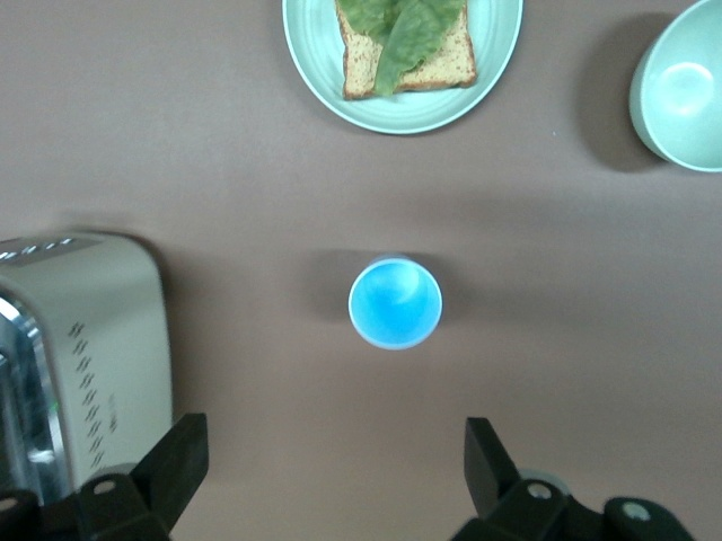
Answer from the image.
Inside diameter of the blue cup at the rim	70 mm
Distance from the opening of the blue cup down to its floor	75 mm
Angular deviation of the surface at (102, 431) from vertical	2 deg
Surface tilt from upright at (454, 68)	88 deg
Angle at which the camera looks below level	77 deg
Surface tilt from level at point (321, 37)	11 deg
